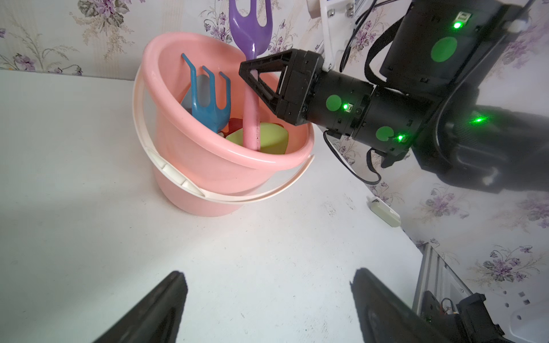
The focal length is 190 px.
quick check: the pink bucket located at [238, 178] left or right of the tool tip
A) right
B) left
B)
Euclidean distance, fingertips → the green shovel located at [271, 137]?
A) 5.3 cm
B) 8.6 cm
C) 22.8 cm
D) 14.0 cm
C)
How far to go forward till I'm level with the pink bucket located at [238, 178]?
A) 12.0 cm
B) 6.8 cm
A)
